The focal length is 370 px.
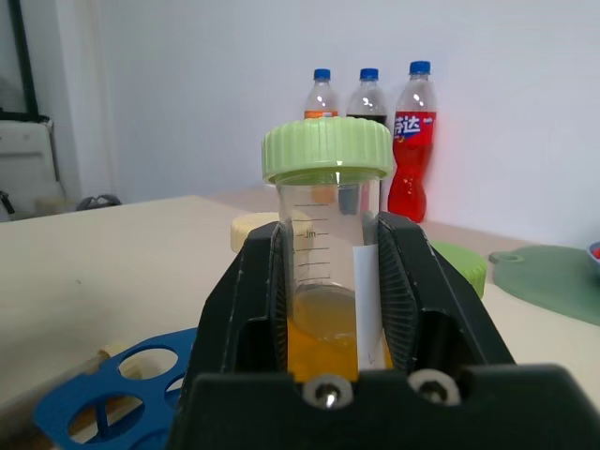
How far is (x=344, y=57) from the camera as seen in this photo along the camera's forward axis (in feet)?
2.176

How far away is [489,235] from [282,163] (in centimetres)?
55.1

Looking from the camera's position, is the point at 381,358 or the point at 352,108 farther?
the point at 352,108

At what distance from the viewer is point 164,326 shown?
0.964ft

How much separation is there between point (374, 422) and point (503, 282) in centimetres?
40.4

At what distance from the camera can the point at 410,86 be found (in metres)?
0.568

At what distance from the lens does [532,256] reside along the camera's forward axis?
1.519ft

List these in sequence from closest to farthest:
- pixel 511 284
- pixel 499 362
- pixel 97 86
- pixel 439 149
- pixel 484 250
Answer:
1. pixel 499 362
2. pixel 511 284
3. pixel 484 250
4. pixel 439 149
5. pixel 97 86

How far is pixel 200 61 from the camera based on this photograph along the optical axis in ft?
3.104

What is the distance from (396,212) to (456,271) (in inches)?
22.06

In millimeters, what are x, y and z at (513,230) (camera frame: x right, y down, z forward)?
(318, 7, 537)

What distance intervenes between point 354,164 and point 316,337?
0.136ft

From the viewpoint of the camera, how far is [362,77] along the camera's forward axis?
24.05 inches

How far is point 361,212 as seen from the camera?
0.282 feet

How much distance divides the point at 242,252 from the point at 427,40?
1.965ft

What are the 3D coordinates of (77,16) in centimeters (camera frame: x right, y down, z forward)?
(-72.8, -69.6, 120.7)

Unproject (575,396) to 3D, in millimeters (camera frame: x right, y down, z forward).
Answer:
(38, 23, 50)

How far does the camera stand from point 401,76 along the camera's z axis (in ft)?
1.970

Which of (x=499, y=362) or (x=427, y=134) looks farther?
(x=427, y=134)

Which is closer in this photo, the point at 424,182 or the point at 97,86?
the point at 424,182

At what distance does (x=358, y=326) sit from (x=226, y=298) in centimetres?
3.4

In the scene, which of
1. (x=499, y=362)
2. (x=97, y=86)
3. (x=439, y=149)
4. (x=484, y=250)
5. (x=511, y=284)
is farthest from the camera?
(x=97, y=86)

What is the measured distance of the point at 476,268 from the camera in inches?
3.65
